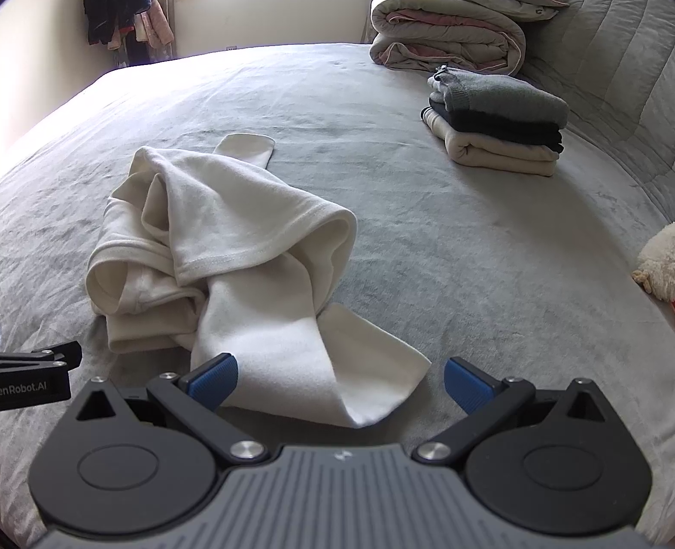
The point at x=580, y=182 sits 16.1 inches from the camera.
The camera sees the point at x=353, y=229 at a depth of 9.4 inches.
The camera sees the point at x=359, y=191 at a depth of 14.1 inches.
The vector from the point at x=363, y=106 to the point at x=580, y=182 has a length of 16.7 inches.
The segment joining the point at x=353, y=229 and the point at x=545, y=431 has a length of 7.9 inches.
Looking at the point at x=208, y=34 and the point at x=363, y=106, the camera sits closer to the point at x=363, y=106.
The distance between the lens and the point at x=545, y=431 is 2.1 inches.
